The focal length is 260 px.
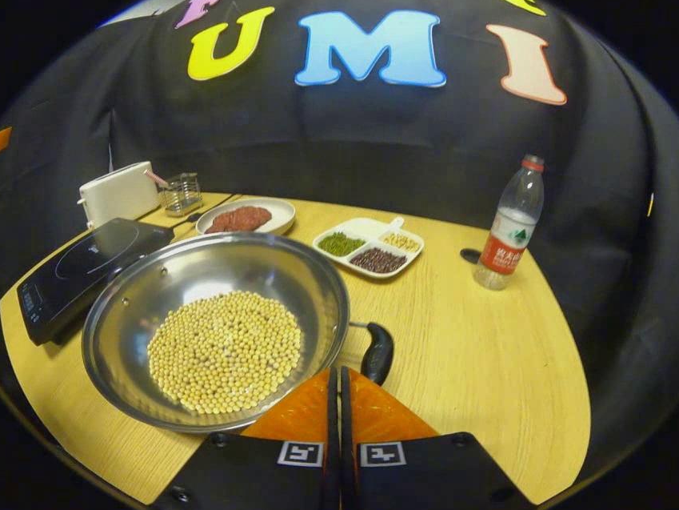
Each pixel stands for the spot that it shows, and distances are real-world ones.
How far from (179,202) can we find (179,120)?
1.242 ft

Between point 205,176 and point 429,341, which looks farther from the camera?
point 205,176

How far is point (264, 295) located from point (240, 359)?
9.9 centimetres

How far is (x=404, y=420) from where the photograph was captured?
0.273ft

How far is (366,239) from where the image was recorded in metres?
0.442

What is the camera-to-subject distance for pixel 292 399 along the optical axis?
4.03 inches

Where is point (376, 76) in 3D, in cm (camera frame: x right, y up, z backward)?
(8.2, 46.1, -44.8)

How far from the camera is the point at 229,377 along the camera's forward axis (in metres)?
0.194

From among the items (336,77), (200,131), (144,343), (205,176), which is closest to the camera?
(144,343)

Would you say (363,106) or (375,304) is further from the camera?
(363,106)

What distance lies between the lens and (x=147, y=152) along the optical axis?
680mm

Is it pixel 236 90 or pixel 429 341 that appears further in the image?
pixel 236 90

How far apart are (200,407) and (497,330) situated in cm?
33.7

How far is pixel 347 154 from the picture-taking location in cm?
56.9

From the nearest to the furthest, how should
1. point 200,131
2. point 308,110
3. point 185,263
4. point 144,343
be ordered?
point 144,343
point 185,263
point 308,110
point 200,131

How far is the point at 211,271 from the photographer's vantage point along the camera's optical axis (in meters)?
0.305

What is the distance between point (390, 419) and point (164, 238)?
0.452 metres

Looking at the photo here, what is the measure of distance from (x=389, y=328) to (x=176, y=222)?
0.538 metres

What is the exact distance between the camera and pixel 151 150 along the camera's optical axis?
26.62 inches

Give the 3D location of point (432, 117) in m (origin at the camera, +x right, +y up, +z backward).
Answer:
(0.202, 0.345, -0.465)

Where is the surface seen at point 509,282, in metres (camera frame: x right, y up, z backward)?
(0.278, -0.048, -0.353)

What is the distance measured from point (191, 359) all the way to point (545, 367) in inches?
15.27

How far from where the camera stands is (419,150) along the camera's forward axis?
51.4 cm
